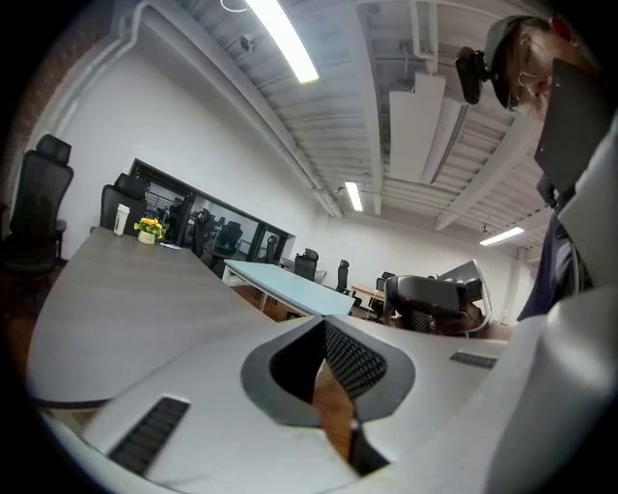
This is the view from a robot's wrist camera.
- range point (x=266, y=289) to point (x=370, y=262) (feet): 10
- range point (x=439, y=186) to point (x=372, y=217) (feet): 7
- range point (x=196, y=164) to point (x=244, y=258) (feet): 7
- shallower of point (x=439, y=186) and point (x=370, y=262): point (x=439, y=186)
